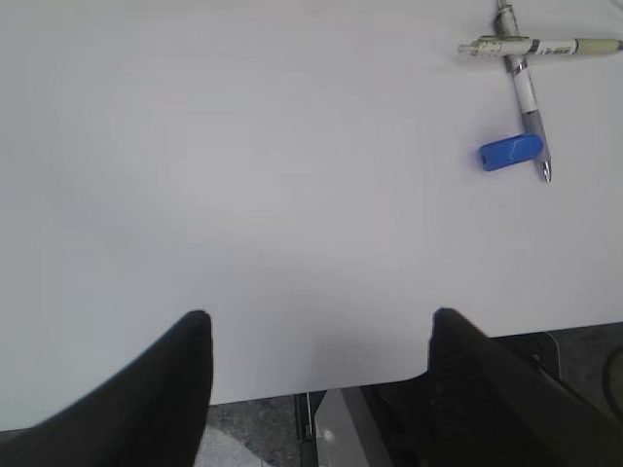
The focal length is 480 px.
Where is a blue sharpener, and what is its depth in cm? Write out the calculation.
Location: (498, 155)
Edge pixels: (508, 138), (515, 163)
Size in pixels = √((515 − 508)² + (163 − 138)²) = 26 px
Physical size ≈ 1.8 cm
Distance = focal length × physical size ÷ size in pixels = 480 × 1.8 ÷ 26 = 33.2 cm
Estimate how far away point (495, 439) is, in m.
0.083
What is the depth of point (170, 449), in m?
0.090
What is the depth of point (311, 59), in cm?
36.6
